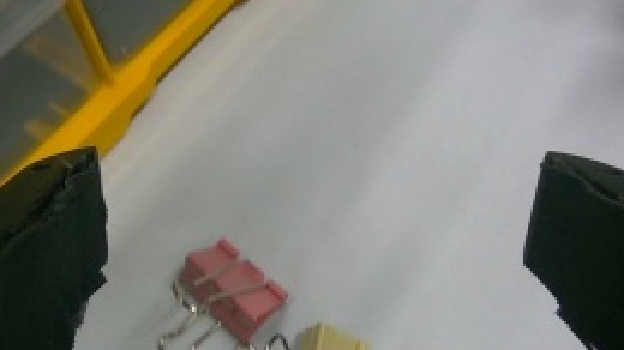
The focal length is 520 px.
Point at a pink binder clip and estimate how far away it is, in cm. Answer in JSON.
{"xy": [224, 288], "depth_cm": 21.9}
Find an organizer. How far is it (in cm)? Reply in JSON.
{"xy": [8, 58], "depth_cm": 21.4}
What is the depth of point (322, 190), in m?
0.265
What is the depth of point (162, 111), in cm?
29.4
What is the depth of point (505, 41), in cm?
31.2
